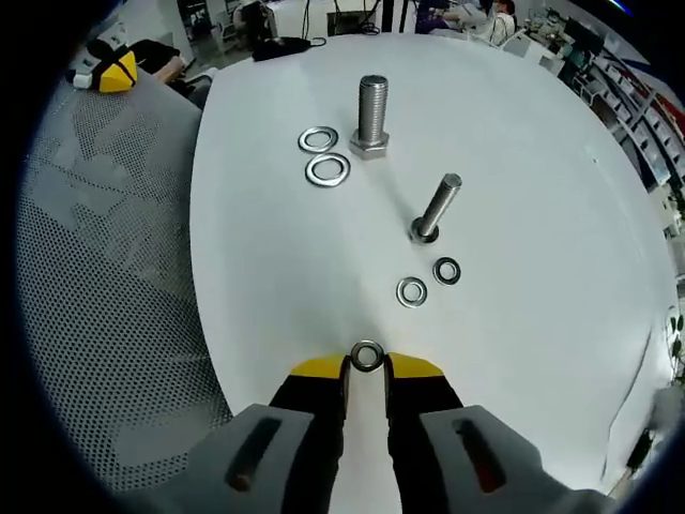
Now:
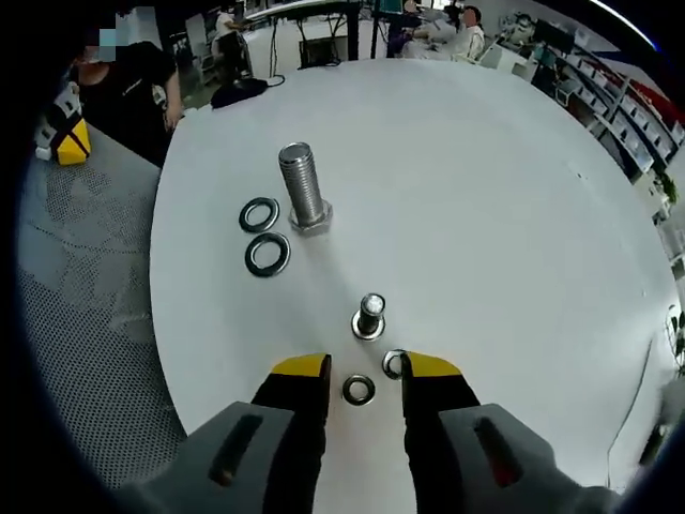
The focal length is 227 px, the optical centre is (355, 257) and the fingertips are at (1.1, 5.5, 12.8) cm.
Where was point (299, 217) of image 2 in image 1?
[361, 140]
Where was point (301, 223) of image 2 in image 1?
[363, 144]
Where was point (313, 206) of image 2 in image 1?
[376, 130]
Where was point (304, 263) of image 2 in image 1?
[364, 179]
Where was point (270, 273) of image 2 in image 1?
[331, 184]
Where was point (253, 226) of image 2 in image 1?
[312, 148]
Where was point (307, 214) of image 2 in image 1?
[370, 137]
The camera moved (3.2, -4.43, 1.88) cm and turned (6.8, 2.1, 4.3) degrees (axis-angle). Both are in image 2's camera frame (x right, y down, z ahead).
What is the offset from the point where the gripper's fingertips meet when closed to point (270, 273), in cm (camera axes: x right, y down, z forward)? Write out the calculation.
In image 1: (331, 184)
Lens distortion: too large to triangulate
Depth by eye ≈ 15.0 cm
Right of the camera ≈ -5.9 cm
Down from the camera ≈ 1.1 cm
From the fingertips = (right, down, depth) - fingertips = (-5.9, 1.1, 15.0) - (1.1, 5.5, 12.8) = (-7.0, -4.4, 2.2) cm
If I closed now, would that point be between the fingertips? no
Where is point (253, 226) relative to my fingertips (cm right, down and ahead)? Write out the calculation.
In image 1: (312, 148)
Lens distortion: too large to triangulate
Depth by eye ≈ 16.7 cm
Right of the camera ≈ -8.2 cm
Down from the camera ≈ -2.5 cm
From the fingertips = (right, down, depth) - fingertips = (-8.2, -2.5, 16.7) - (1.1, 5.5, 12.8) = (-9.3, -8.0, 3.9) cm
If I closed now, would that point be between the fingertips? no
